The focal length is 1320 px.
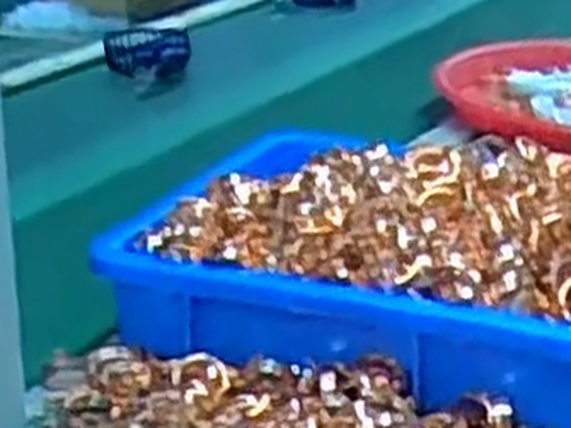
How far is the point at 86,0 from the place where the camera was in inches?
54.56

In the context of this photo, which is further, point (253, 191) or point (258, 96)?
point (258, 96)

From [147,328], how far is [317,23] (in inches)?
34.58

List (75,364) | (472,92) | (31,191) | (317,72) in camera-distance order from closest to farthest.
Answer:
(75,364) < (31,191) < (472,92) < (317,72)

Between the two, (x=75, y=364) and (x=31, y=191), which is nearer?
(x=75, y=364)

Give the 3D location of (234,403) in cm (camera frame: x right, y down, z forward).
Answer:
(-2.4, 8.8, 61.4)

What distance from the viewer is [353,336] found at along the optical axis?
63.5 cm

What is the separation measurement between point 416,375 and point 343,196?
0.349 ft

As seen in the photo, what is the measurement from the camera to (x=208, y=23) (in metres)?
1.438

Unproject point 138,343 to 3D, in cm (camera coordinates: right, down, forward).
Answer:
(-7.5, 6.6, 67.8)

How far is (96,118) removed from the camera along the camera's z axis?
107.8 cm

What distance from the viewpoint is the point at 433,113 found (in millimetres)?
1135

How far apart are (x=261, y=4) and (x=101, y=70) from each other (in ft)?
1.263

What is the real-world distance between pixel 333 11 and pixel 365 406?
1004mm

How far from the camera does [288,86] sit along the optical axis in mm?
1251

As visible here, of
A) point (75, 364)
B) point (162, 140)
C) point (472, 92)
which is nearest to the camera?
point (75, 364)

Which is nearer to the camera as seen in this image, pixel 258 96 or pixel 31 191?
pixel 31 191

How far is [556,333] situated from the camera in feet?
1.962

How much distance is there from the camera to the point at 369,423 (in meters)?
0.596

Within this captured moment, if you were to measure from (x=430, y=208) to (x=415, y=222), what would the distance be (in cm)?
1.7

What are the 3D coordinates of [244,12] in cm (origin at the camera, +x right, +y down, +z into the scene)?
(-4.7, -23.0, 150.9)

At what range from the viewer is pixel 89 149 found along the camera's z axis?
3.376 ft
